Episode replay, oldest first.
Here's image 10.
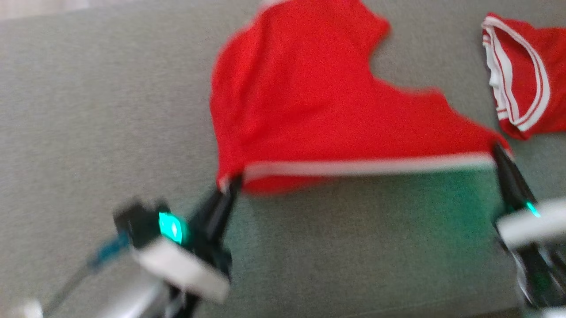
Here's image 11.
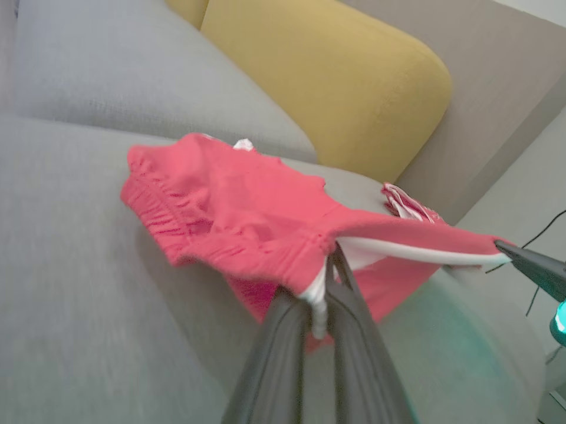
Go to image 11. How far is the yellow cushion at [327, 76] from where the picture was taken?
roughly 31.6 inches

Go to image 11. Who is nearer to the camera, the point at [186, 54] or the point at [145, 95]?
the point at [145, 95]

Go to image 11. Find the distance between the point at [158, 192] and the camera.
roughly 6.9 inches

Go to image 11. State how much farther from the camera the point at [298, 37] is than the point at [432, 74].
roughly 8.1 inches

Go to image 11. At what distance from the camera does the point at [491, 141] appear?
roughly 29.2 inches

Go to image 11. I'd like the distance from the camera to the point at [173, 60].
roughly 25.5 inches

